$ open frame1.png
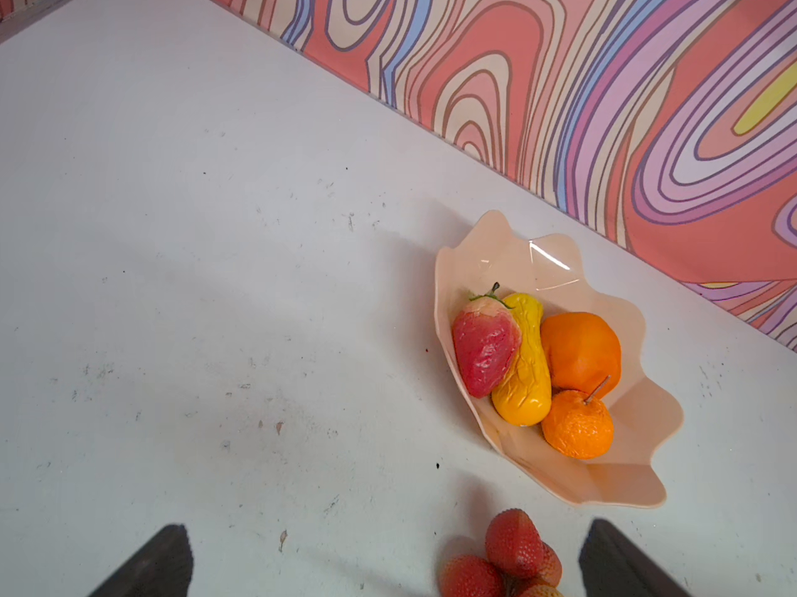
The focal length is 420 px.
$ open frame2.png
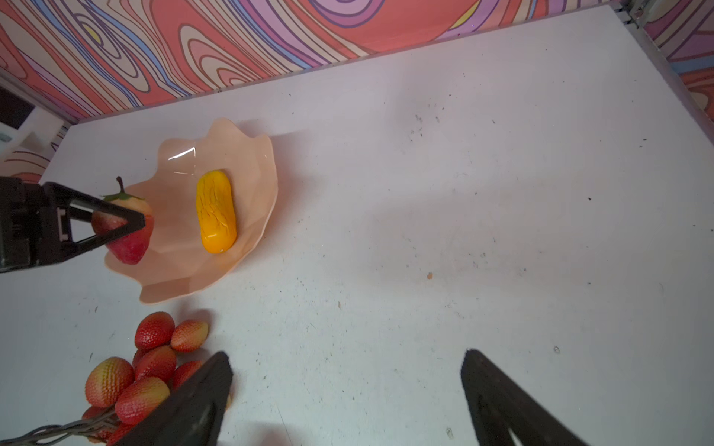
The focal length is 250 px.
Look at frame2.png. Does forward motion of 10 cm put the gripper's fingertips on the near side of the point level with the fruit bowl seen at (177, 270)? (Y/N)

Y

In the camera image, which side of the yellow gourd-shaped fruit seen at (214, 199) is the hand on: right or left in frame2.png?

Right

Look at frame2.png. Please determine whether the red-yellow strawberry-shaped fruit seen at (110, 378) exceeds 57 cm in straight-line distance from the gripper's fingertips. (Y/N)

N

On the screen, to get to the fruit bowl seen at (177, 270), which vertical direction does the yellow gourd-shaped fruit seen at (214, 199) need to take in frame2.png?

Down

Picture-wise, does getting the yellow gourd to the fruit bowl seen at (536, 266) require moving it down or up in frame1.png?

Up

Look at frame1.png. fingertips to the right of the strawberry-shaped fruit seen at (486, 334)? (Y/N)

N

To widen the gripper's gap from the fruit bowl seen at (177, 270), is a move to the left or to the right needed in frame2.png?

Right

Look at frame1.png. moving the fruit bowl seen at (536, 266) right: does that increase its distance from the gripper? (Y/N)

Y

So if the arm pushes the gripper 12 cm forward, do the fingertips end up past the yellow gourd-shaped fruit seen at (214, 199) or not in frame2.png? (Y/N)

N

